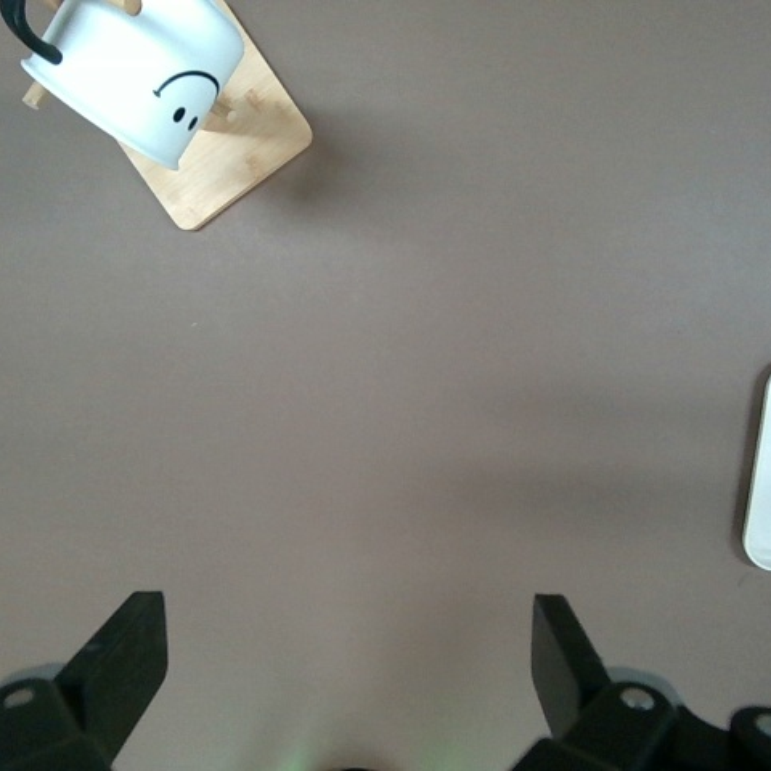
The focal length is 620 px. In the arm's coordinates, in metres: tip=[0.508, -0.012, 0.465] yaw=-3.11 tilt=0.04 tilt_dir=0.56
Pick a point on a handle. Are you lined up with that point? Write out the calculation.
Handle: pixel (42, 48)
Going straight down, the gripper lands at: (397, 402)
Error right in the image ≈ -0.166 m
Error up in the image ≈ 0.221 m
Image right, in the arm's axes = (cos(yaw), sin(yaw)) = (cos(-3.11), sin(-3.11)) = (-1.000, -0.032)
Image up, in the arm's axes = (-sin(yaw), cos(yaw)) = (0.032, -1.000)
Move = error right × image right + error up × image up = -0.166 × (-1.000, -0.032) + 0.221 × (0.032, -1.000) = (0.173, -0.216) m
Goal = tip + move = (0.508, -0.012) + (0.173, -0.216) = (0.681, -0.228) m
Length of the move = √(0.173² + (-0.216)²) = 0.277 m
Lined up (within 0.02 m)? 0.277 ≥ 0.02, so no
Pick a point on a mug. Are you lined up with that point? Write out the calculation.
Mug: pixel (146, 73)
Going straight down, the gripper lands at: (397, 402)
Error right in the image ≈ -0.122 m
Error up in the image ≈ 0.216 m
Image right, in the arm's axes = (cos(yaw), sin(yaw)) = (cos(-3.11), sin(-3.11)) = (-1.000, -0.032)
Image up, in the arm's axes = (-sin(yaw), cos(yaw)) = (0.032, -1.000)
Move = error right × image right + error up × image up = -0.122 × (-1.000, -0.032) + 0.216 × (0.032, -1.000) = (0.129, -0.212) m
Goal = tip + move = (0.508, -0.012) + (0.129, -0.212) = (0.637, -0.224) m
Length of the move = √(0.129² + (-0.212)²) = 0.248 m
Lined up (within 0.02 m)? 0.248 ≥ 0.02, so no
